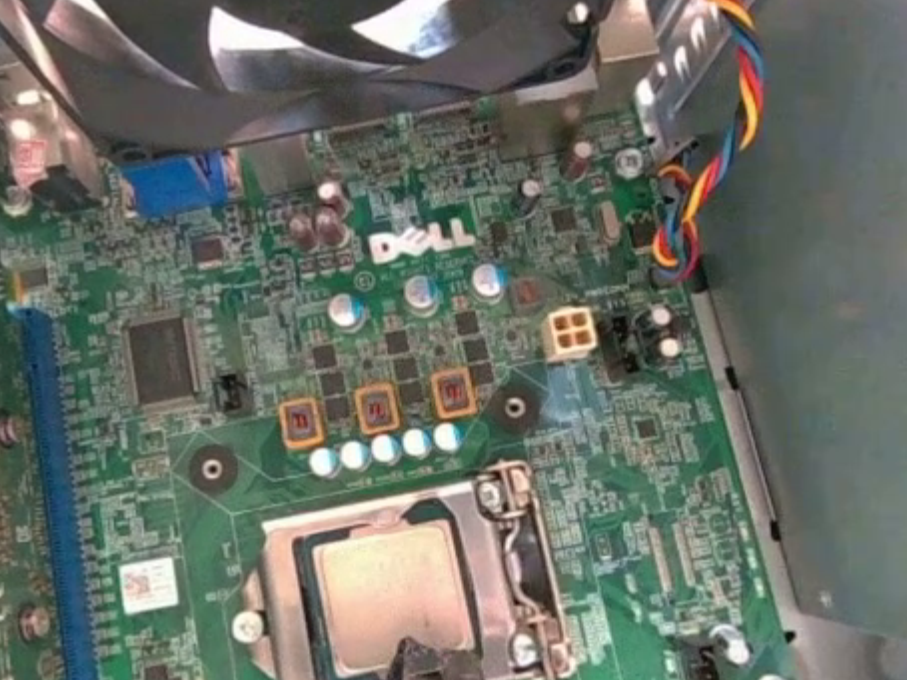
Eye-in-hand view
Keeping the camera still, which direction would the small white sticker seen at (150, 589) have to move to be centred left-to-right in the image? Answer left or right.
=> Right.
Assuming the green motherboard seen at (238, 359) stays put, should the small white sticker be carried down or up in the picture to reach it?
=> Up.
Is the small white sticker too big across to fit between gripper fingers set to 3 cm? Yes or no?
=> No.
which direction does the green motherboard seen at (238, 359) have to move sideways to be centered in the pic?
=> Right.
